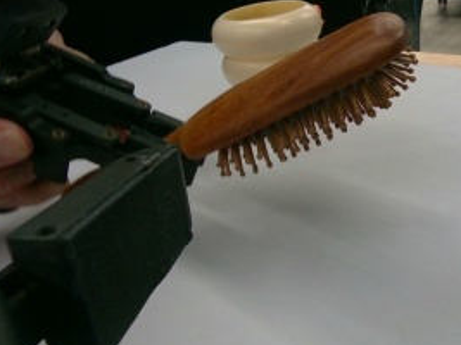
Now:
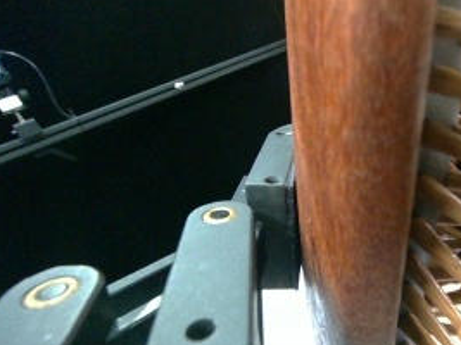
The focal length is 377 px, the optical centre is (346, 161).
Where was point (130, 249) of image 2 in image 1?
out of view
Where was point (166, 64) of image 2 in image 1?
out of view
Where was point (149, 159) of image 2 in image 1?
out of view
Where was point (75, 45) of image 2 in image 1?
out of view
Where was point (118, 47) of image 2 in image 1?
out of view
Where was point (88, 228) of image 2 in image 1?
out of view
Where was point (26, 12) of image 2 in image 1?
out of view
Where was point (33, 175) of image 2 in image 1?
out of view
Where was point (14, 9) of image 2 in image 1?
out of view
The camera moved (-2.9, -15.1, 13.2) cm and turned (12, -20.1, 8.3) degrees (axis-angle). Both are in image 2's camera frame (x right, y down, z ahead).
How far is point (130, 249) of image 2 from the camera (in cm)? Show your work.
Match in image 1: out of view, so can't triangulate
Estimated depth ≈ 111.3 cm
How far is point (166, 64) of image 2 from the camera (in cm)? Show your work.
Match in image 1: out of view, so can't triangulate
Estimated depth ≈ 108.3 cm
